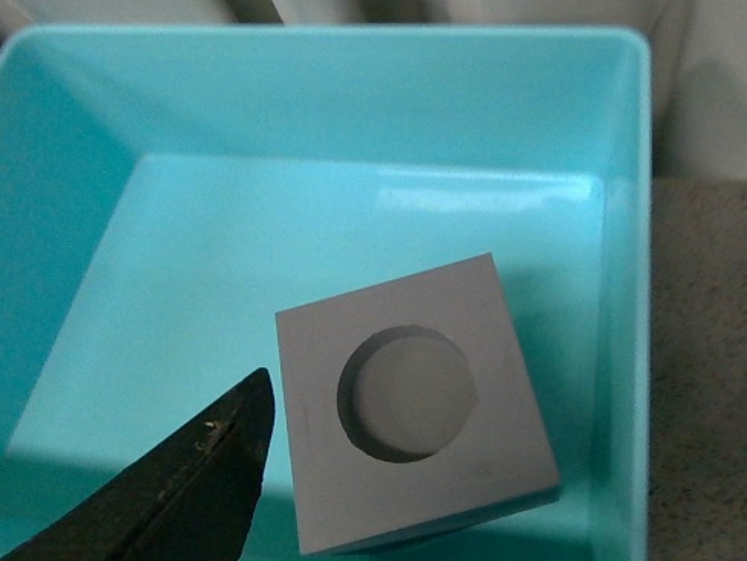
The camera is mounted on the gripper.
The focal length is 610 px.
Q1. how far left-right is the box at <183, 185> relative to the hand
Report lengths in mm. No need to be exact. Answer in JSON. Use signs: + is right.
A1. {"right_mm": -186}

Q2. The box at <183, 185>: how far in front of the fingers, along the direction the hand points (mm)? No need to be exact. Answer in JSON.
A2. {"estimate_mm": 275}

